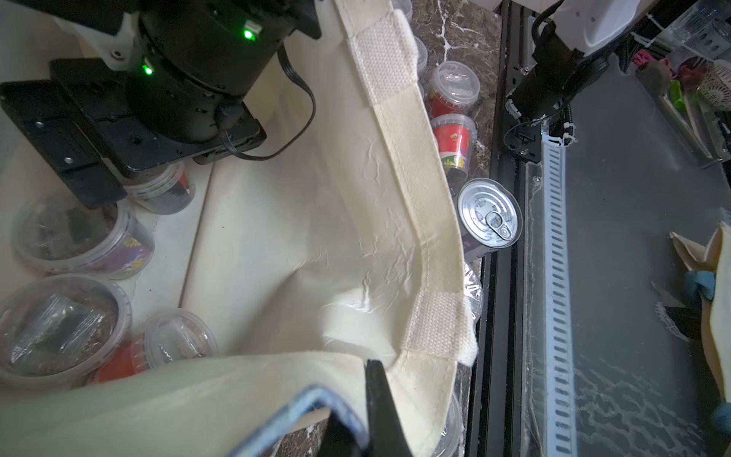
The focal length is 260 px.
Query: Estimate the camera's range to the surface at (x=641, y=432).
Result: 11.9 in.
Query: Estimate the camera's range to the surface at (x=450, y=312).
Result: 5.6 in.
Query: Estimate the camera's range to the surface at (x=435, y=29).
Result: 19.3 in.
